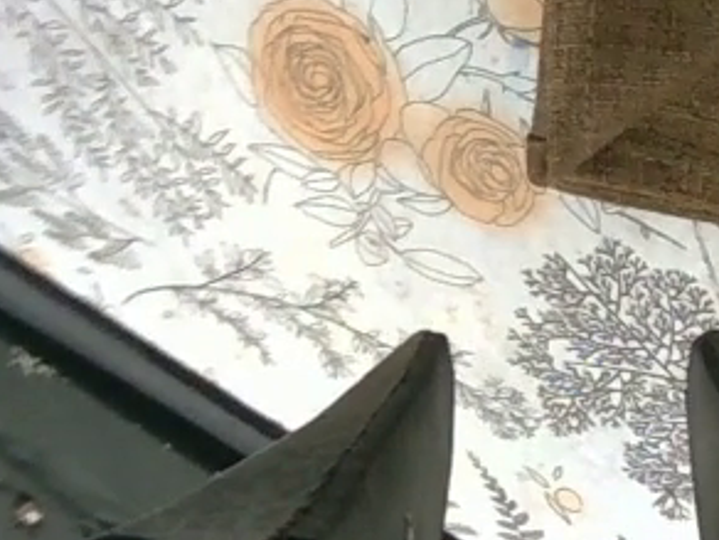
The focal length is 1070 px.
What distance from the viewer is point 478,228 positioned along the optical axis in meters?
0.233

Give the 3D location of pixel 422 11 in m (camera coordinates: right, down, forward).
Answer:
(0.013, -0.051, 0.212)

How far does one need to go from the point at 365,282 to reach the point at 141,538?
179mm

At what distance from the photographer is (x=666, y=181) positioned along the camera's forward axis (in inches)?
7.51

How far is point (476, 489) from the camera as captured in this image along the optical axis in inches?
10.99

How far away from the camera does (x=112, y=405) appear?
13.98 inches

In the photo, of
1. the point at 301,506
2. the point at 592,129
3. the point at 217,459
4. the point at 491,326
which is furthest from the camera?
the point at 217,459

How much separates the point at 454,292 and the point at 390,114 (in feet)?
0.145

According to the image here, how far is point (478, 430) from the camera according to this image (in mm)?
268

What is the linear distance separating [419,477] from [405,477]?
11 millimetres

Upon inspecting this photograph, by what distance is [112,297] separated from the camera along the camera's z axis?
32.6 cm

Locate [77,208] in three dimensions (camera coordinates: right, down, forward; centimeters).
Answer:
(-7.5, -1.7, 31.2)

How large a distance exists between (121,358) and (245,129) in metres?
0.113

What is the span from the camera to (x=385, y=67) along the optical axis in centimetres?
22.5

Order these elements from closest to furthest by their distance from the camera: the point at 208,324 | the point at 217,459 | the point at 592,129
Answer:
the point at 592,129 → the point at 208,324 → the point at 217,459

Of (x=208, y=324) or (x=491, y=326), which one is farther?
(x=208, y=324)

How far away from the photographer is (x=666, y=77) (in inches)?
7.04

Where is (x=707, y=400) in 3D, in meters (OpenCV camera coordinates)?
(0.041, 0.016, 0.122)

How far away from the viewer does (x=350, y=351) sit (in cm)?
27.9

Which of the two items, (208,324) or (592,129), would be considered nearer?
(592,129)

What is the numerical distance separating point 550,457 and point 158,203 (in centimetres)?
12.0

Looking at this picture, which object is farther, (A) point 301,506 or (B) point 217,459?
(B) point 217,459

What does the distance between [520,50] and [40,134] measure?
0.499ft
